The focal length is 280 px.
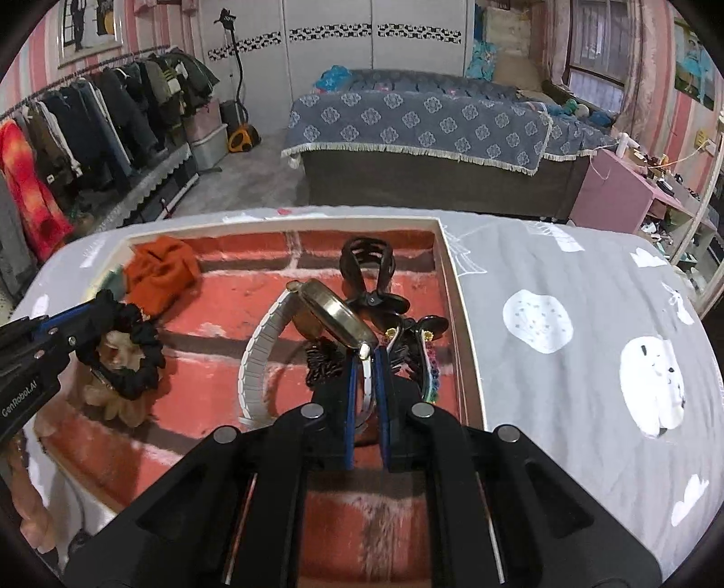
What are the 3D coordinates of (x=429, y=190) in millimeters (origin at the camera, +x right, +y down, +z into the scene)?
(359, -515, 1384)

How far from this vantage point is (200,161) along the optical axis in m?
2.162

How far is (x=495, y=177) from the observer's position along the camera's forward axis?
1.287 meters

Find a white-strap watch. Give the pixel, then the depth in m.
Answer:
(256, 357), 0.130 m

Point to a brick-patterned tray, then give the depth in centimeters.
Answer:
[471,362], 13.4 centimeters

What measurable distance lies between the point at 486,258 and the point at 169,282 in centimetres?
26.2

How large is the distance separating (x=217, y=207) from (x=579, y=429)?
7.030 feet

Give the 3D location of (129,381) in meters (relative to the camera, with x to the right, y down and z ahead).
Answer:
(-0.146, 0.059, 0.124)

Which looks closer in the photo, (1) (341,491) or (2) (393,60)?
(1) (341,491)

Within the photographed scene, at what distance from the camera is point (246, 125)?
2457 mm

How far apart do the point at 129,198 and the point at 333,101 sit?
4.642 ft

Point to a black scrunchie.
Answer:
(122, 344)

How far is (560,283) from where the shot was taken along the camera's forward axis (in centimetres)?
19.9

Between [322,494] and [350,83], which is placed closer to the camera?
[322,494]

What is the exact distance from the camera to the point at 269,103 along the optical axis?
2607 millimetres

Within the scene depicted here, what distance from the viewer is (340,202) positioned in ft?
4.828

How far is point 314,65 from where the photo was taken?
2.319 metres

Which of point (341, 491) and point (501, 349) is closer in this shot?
point (341, 491)

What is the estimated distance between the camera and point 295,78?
95.13 inches

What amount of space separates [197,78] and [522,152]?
2365mm
